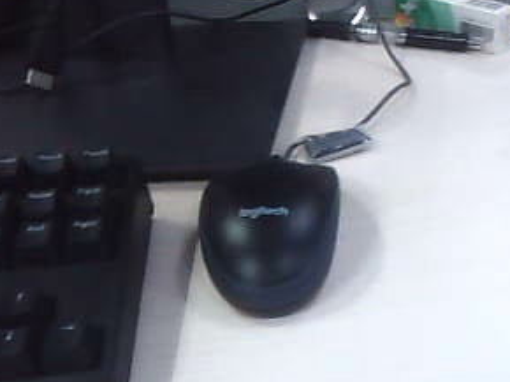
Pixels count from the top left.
The real-world width of the black mouse at column 269, row 215 is close to 5.8 centimeters.
In this image, the depth of the black mouse at column 269, row 215 is roughly 33.1 centimeters.
